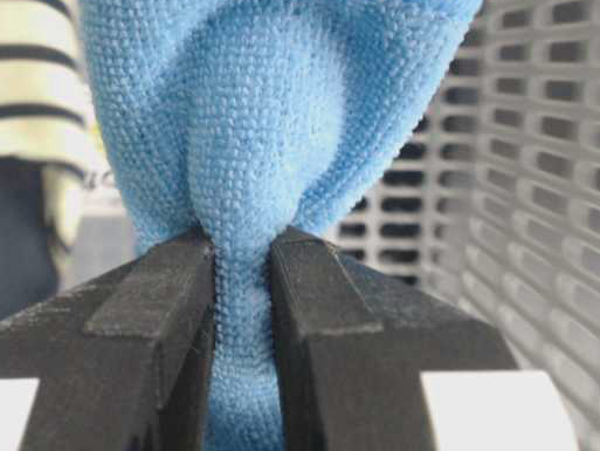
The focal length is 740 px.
(1) The surface at x=421, y=252 and the surface at x=414, y=221: distance?
Solution: I'd say 1.7cm.
(2) what depth is the surface at x=432, y=264 at
Solution: It's 39.8cm away.
(3) What's the camera's distance to the surface at x=421, y=252?
Solution: It's about 39.8cm away.
(4) From this vantage point, how far off is the surface at x=414, y=221?
Solution: The depth is 39.6cm.
(5) the depth at the surface at x=346, y=237?
Solution: Approximately 39.4cm.
(6) Estimate how far the surface at x=432, y=264 lies from the surface at x=346, y=237 in the physical scene.
Solution: ~4.7cm
